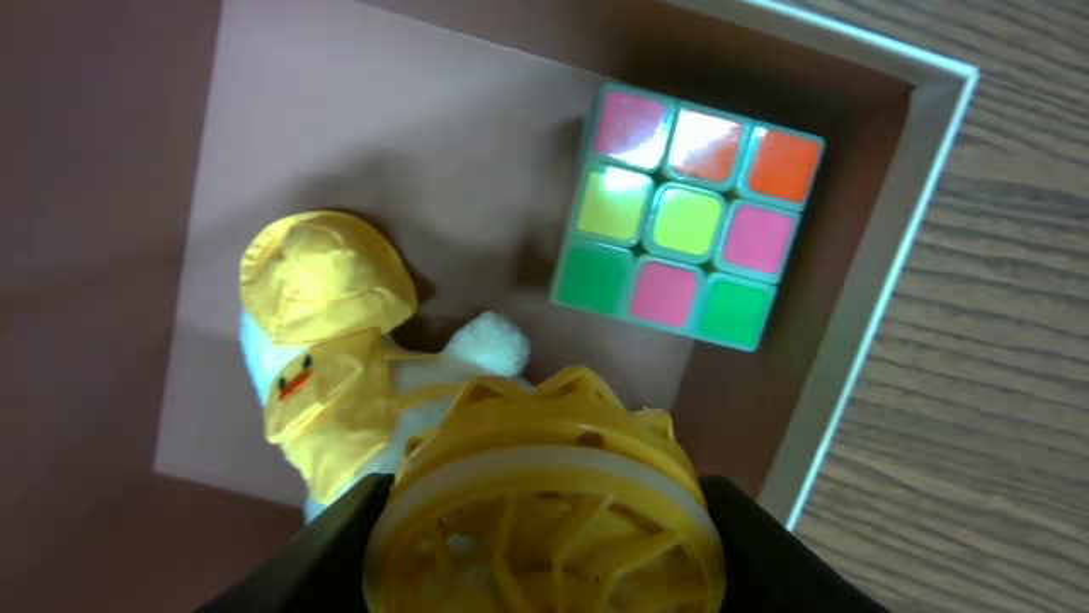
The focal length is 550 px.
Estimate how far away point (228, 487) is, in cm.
21.8
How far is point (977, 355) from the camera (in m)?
0.20
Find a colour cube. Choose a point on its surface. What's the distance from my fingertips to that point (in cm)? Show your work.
Where the fingertips would meet: pixel (538, 507), depth ≈ 9.5 cm
Colour cube: pixel (698, 172), depth ≈ 13.7 cm
Forward = object depth − fingertip depth = 13.7 − 9.5 = 4.2 cm
Right of the fingertips ≈ 4.0 cm
Down from the fingertips ≈ -6.7 cm
Distance = √(forward² + right² + down²) = √(4.2² + 4.0² + (-6.7)²) = 8.9 cm
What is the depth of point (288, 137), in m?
0.19
